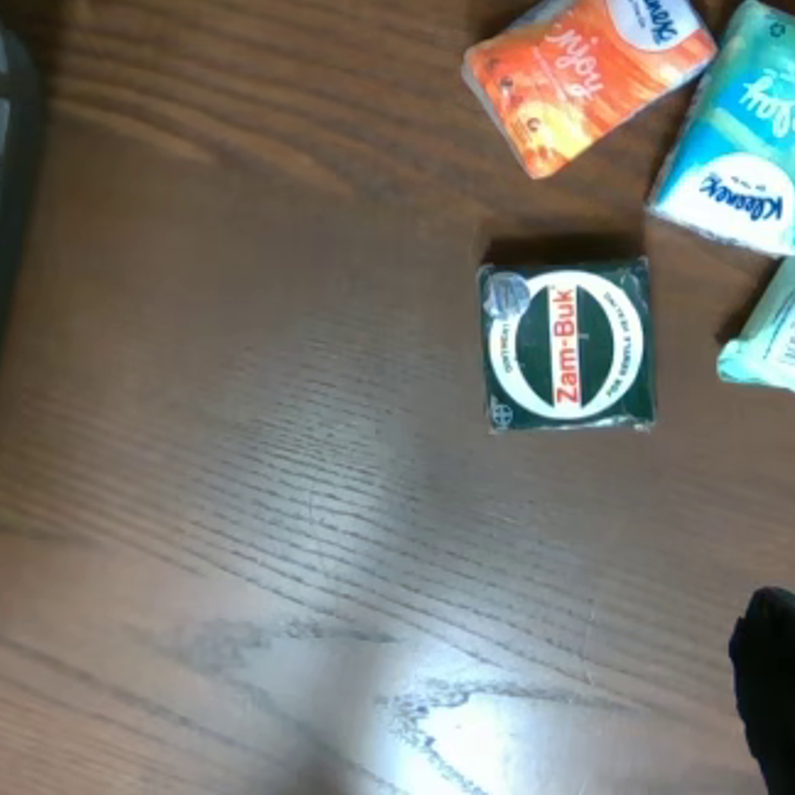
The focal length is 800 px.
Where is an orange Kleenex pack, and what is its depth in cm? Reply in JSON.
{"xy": [612, 45], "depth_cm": 26.8}
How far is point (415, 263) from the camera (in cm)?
32.5
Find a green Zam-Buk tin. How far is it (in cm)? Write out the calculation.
Position in the image: (568, 320)
Edges: (484, 350), (651, 343)
Apparent span = sqrt((651 - 484)^2 + (350 - 343)^2) = 167 px
Physical span ≈ 6.0 cm
Depth = focal length * physical span / apparent span = 800 * 6.0 / 167 = 28.7 cm
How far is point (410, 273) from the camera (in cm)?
32.6
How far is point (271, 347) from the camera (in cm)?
34.0
